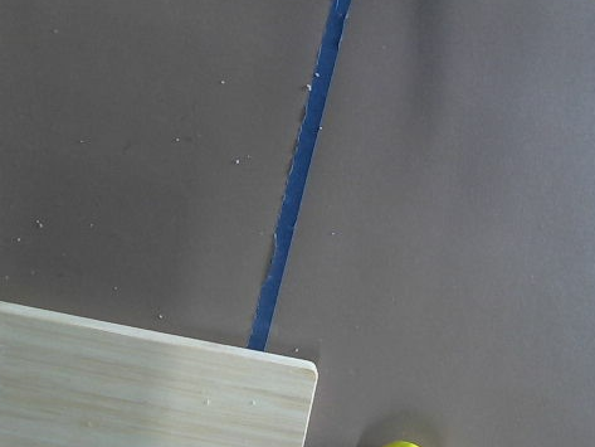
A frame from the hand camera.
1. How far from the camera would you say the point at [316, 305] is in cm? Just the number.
32.7
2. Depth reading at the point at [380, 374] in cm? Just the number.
33.0
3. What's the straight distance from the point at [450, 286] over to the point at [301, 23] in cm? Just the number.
16.8
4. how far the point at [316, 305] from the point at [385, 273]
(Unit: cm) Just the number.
4.3
